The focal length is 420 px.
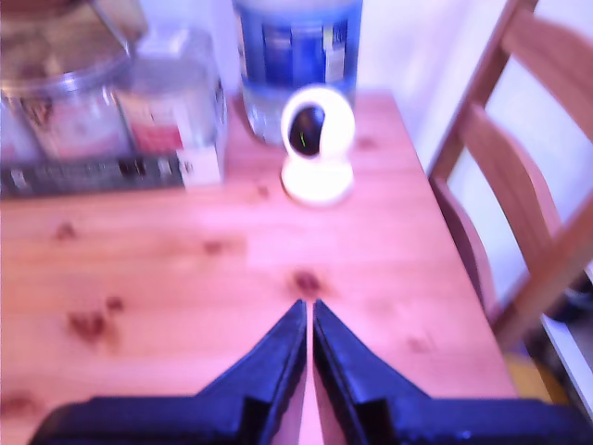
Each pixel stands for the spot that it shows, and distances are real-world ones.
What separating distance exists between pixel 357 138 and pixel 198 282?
1.017 ft

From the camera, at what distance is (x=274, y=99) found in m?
0.51

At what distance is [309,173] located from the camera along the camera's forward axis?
18.38 inches

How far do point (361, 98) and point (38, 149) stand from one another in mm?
456

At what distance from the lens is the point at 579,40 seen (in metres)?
0.42

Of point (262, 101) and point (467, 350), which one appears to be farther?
point (262, 101)

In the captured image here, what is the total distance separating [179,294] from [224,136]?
235 millimetres

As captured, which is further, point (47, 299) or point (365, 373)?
point (47, 299)

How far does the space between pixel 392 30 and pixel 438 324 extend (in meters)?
0.46

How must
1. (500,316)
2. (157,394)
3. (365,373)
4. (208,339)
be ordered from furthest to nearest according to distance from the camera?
(500,316)
(208,339)
(157,394)
(365,373)

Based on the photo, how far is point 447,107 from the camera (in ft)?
2.37

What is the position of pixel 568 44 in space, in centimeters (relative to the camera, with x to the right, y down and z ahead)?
(27.8, -18.9, 43.9)

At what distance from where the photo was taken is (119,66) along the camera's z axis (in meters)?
0.47

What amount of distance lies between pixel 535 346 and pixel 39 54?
4.329ft

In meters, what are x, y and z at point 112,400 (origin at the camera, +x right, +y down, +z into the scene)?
(-0.026, 0.024, 0.057)

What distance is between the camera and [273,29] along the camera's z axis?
1.499ft

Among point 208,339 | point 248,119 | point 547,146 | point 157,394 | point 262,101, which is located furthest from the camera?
point 547,146

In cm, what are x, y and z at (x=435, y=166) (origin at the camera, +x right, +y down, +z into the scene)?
(21.8, -9.6, 69.2)

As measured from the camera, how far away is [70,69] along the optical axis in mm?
466

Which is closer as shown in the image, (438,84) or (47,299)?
(47,299)

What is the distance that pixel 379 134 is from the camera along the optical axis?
593mm

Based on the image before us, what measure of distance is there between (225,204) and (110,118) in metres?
0.15

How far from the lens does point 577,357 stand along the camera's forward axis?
1034 mm
